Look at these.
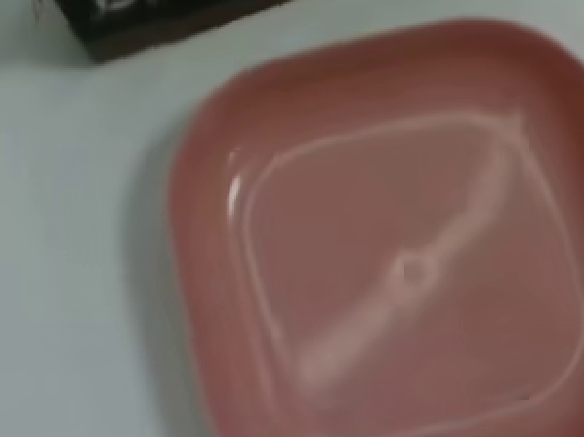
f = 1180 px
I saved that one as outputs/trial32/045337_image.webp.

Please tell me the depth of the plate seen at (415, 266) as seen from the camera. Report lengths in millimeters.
332 mm
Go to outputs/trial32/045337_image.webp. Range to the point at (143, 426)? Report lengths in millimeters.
309 mm
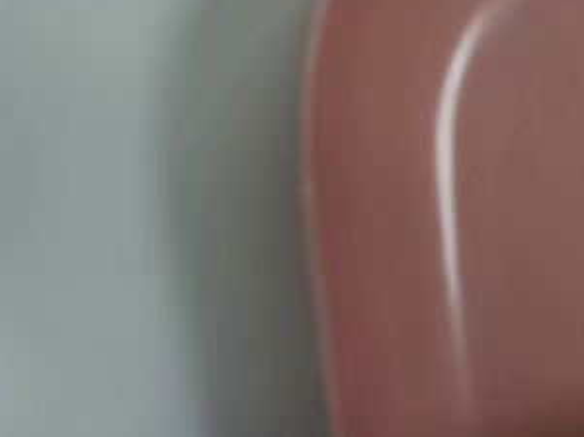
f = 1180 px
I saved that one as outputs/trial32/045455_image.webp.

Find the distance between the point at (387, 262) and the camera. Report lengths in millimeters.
150 mm
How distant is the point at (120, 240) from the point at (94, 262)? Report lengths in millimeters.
4 mm
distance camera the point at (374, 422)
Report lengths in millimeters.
148 mm
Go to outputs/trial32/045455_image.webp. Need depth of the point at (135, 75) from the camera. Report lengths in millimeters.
149 mm
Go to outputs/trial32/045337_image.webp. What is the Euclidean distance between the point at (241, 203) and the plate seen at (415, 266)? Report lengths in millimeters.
52 mm
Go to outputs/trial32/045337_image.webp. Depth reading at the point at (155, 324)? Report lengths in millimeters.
322 mm
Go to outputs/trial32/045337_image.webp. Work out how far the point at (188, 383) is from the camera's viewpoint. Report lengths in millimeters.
319 mm
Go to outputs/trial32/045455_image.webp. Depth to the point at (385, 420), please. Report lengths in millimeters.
148 mm
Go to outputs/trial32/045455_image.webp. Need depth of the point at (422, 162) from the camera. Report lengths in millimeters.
151 mm
